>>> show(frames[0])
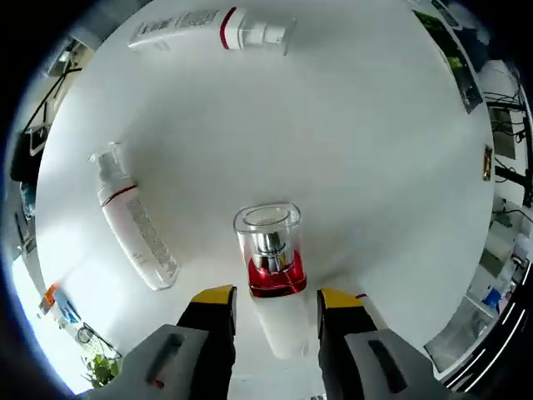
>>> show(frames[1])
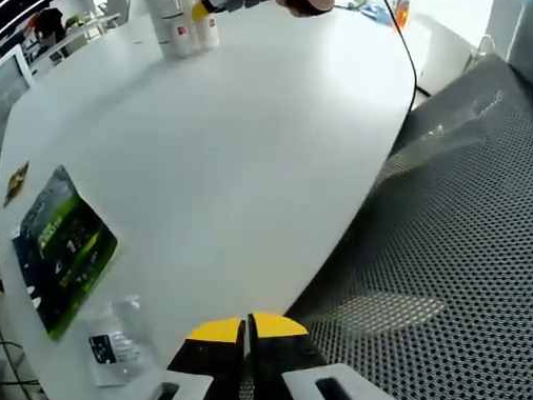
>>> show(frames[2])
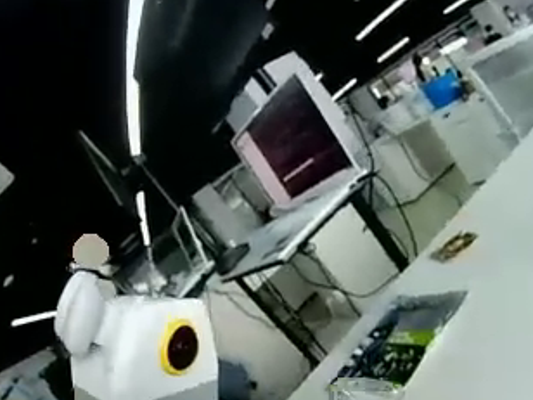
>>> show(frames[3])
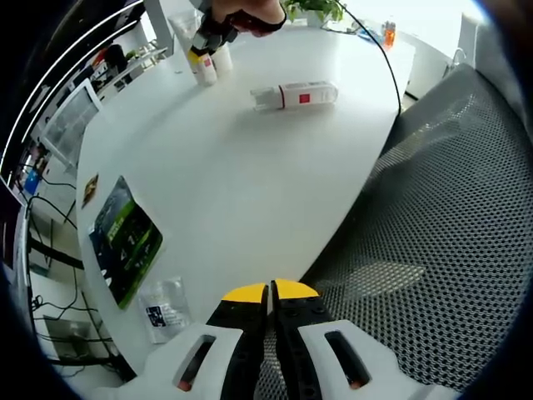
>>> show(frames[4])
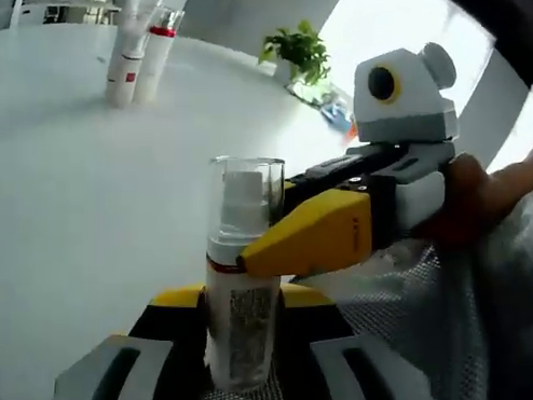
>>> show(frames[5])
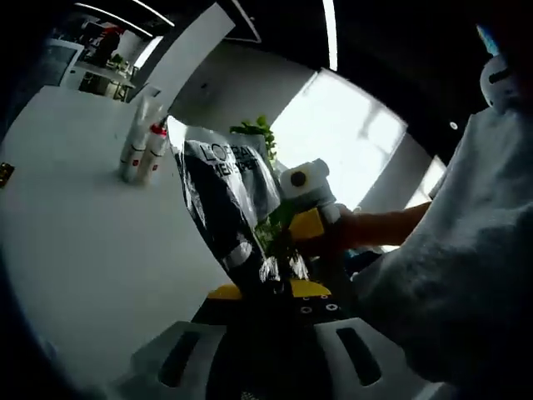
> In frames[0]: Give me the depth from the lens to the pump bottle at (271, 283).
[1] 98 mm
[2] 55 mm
1
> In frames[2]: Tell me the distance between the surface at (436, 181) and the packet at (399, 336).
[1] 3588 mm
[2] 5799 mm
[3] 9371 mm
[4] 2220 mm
1
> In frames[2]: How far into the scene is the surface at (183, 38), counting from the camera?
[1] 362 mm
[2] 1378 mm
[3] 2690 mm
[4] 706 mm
4
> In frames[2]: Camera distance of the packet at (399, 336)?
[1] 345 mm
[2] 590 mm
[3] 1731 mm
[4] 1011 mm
1
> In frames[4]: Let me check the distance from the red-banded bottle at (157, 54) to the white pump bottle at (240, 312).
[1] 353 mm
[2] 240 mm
1
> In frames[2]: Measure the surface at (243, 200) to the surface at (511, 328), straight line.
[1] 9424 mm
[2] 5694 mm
2
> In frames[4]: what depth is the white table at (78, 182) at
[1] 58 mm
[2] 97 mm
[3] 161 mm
3
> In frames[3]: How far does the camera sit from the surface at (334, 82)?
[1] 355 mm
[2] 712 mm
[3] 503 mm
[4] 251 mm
4
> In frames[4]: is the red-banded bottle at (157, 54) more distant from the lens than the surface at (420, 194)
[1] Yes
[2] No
1
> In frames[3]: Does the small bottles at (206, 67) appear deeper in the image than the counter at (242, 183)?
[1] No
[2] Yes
2
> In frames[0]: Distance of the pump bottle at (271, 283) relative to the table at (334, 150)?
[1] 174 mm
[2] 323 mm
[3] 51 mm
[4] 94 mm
4
